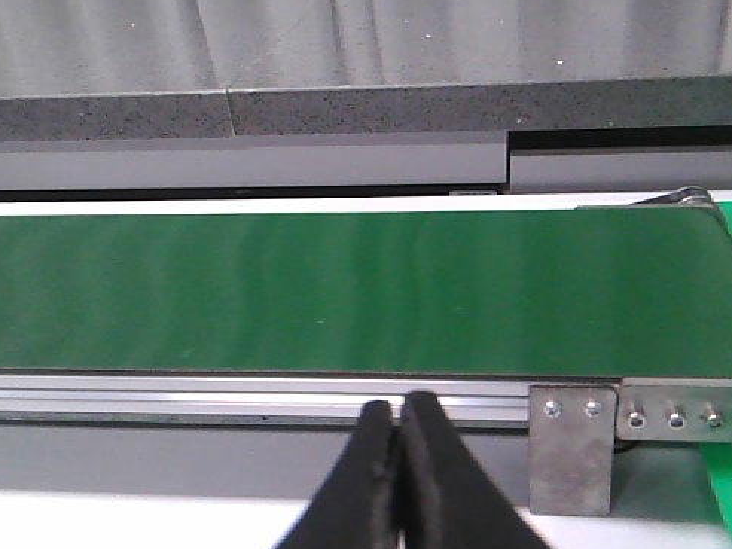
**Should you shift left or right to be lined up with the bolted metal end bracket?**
right

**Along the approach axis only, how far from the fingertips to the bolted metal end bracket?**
0.152 m

